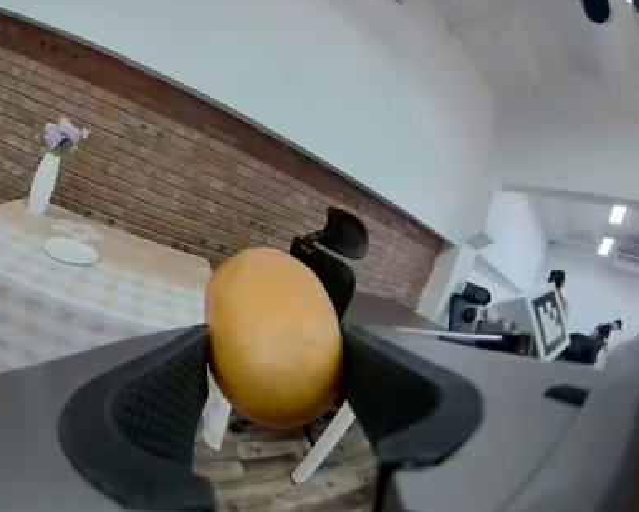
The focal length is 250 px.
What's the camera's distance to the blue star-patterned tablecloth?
Blue star-patterned tablecloth not found
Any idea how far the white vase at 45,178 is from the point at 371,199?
1.77 m
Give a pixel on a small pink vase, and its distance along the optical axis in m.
Small pink vase not found
